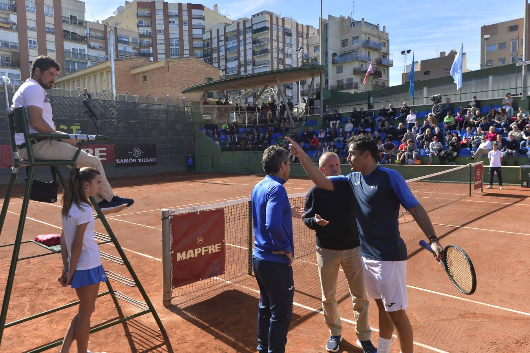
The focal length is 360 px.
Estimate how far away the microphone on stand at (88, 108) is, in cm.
381.6
